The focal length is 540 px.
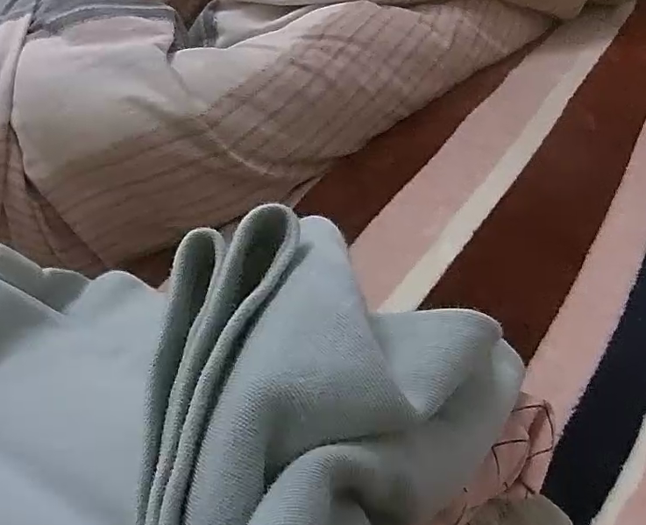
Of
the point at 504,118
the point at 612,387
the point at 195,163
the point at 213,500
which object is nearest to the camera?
the point at 213,500

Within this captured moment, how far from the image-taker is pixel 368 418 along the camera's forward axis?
0.282ft

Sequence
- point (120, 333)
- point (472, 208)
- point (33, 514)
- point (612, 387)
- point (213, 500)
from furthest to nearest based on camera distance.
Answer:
point (472, 208) → point (612, 387) → point (120, 333) → point (33, 514) → point (213, 500)

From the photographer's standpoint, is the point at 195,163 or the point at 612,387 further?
the point at 195,163

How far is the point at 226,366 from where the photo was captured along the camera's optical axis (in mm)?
92

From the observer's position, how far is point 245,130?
40.8 cm

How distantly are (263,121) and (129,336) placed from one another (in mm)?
262

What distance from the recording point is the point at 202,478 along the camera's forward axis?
77 millimetres

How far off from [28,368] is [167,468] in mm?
130

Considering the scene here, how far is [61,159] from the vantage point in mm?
404

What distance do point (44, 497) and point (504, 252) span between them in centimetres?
27.6

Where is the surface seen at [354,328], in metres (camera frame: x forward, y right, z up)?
(0.093, 0.005, -0.011)

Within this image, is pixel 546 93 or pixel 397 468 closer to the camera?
pixel 397 468

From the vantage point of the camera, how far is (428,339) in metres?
0.110

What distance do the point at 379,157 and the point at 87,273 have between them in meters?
0.281

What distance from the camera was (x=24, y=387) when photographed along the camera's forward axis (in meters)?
0.171

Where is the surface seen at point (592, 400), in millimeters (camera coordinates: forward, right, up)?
(218, 124, -54)

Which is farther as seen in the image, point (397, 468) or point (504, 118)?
point (504, 118)

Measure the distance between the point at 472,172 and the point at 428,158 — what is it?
0.046 metres

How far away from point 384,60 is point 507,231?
8.37 inches

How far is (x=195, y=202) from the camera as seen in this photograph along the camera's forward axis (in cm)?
42.6

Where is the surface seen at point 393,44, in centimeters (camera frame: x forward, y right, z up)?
(46.6, 6.9, 20.2)

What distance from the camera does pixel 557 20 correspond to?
1.904 ft
